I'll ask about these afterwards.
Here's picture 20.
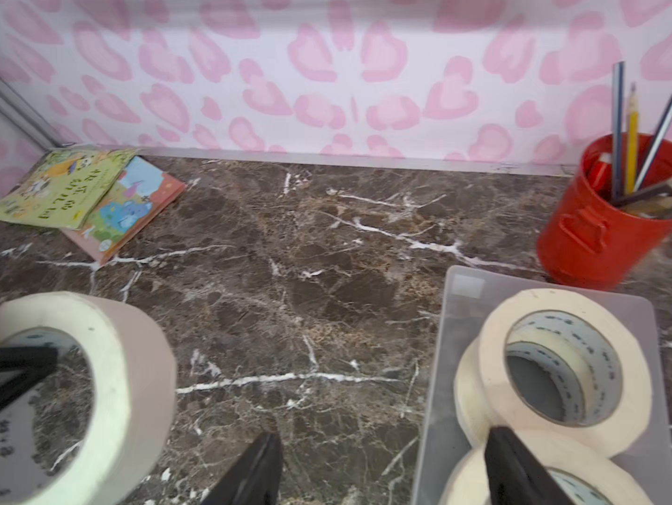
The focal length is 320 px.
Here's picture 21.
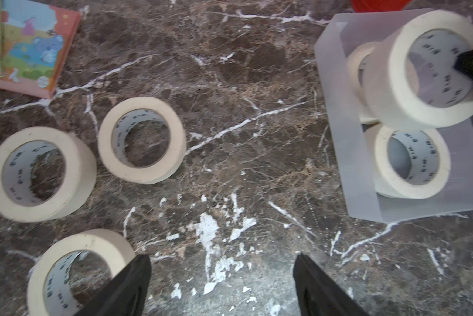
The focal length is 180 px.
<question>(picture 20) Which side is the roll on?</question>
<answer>right</answer>
